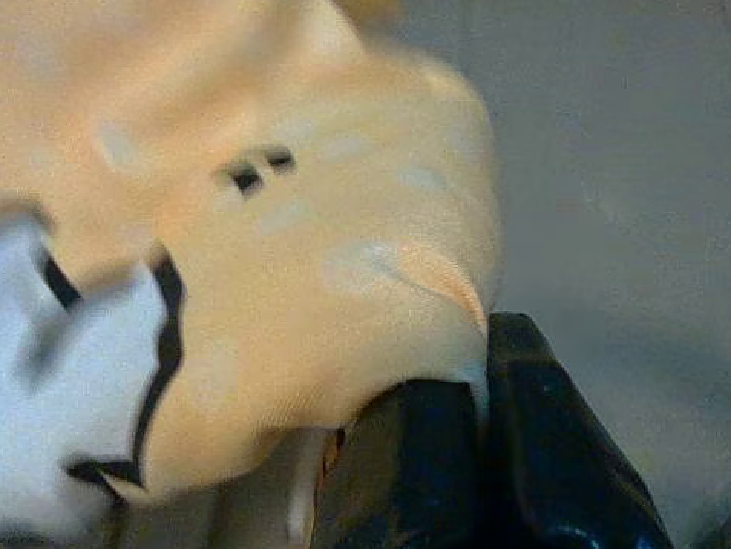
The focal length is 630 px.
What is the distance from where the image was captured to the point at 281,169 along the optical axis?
142 millimetres

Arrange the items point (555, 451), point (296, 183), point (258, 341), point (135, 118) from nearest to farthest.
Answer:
point (555, 451), point (258, 341), point (296, 183), point (135, 118)

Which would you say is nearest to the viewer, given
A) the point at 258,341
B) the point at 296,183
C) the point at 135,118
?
the point at 258,341

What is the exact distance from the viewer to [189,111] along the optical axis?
0.574ft

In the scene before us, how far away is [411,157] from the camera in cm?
11.4

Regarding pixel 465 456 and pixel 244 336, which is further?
pixel 244 336

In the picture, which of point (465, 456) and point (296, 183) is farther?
point (296, 183)

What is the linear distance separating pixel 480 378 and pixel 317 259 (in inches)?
1.21

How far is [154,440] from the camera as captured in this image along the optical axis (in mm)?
96

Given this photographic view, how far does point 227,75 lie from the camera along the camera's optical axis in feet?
0.590

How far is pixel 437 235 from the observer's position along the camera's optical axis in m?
0.084

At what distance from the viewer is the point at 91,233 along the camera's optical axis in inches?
6.51

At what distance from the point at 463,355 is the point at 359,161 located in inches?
2.47

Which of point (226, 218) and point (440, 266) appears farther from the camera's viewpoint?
point (226, 218)

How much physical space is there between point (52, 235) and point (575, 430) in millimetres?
151

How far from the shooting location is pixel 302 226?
0.344 feet

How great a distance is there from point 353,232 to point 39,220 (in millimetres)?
118

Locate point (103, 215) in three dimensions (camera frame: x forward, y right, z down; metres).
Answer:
(0.166, -0.067, -0.015)

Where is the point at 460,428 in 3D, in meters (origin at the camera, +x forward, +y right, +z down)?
(0.065, 0.010, 0.016)

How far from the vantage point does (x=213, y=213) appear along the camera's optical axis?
0.464 feet

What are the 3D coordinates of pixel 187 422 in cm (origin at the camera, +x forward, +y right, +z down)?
(8.8, -2.4, 2.1)
